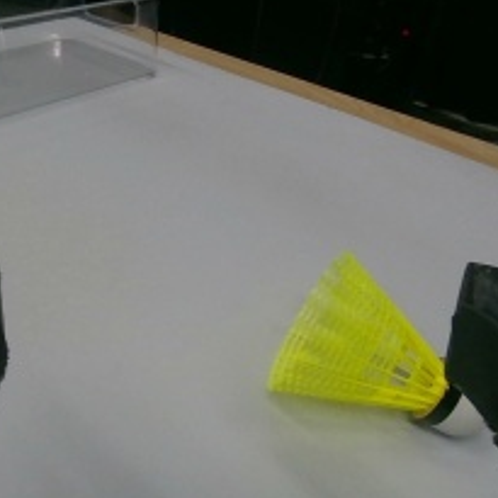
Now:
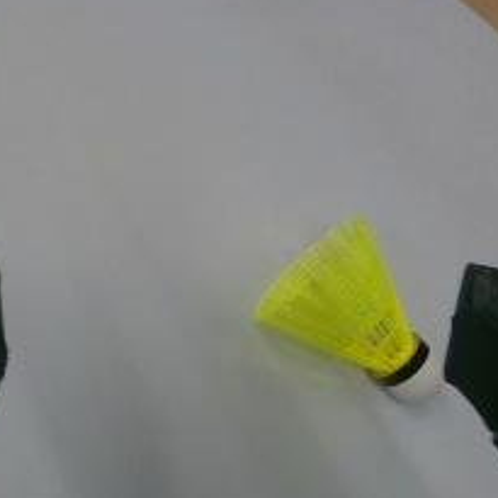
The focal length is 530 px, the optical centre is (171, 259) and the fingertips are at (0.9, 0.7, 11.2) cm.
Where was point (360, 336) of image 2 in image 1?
[384, 380]
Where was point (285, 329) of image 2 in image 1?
[304, 396]
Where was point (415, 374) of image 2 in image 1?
[455, 407]
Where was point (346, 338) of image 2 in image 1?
[369, 386]
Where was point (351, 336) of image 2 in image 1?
[374, 383]
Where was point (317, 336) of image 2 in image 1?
[336, 391]
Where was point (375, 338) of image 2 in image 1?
[400, 380]
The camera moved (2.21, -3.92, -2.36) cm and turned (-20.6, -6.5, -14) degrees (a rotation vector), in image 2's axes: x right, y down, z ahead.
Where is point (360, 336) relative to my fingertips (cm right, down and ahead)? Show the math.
In image 1: (384, 380)
Lens distortion: small
Without the rotation = (384, 380) rotated by (20.6, 6.5, 14) degrees = (435, 246)
Disparity in y = 246 - 336 = -90 px
Pixels from centre = 246 - 259 = -13 px
Depth = (focal length · move down - pixels from centre · move ahead) / disparity = (530 · (-3.92) - (-13) · (-2.36)) / (-90) = (-2077.6 - 30.68) / (-90) = -2108.28 / (-90) = 23.4 cm
Right of the camera = (x - centre x) · depth / focal length = (360 - 171) · 23.4 / 530 = 8.3 cm
Down from the camera = (y - centre y) · depth / focal length = (336 - 259) · 23.4 / 530 = 3.4 cm
From the fingertips = (right, down, depth) - fingertips = (8.3, 3.4, 23.4) - (0.9, 0.7, 11.2) = (7.4, 2.7, 12.2) cm
Would the fingertips close on that exact spot? no
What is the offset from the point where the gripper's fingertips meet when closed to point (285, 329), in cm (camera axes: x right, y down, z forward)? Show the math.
In image 1: (304, 396)
Lens distortion: small
Without the rotation = (304, 396) rotated by (20.6, 6.5, 14) degrees = (349, 240)
Disparity in y = 240 - 329 = -89 px
Pixels from centre = 240 - 259 = -19 px
Depth = (focal length · move down - pixels from centre · move ahead) / disparity = (530 · (-3.92) - (-19) · (-2.36)) / (-89) = (-2077.6 - 44.84) / (-89) = -2122.44 / (-89) = 23.8 cm
Right of the camera = (x - centre x) · depth / focal length = (285 - 171) · 23.8 / 530 = 5.1 cm
Down from the camera = (y - centre y) · depth / focal length = (329 - 259) · 23.8 / 530 = 3.1 cm
From the fingertips = (right, down, depth) - fingertips = (5.1, 3.1, 23.8) - (0.9, 0.7, 11.2) = (4.2, 2.4, 12.6) cm
Would the fingertips close on that exact spot? no
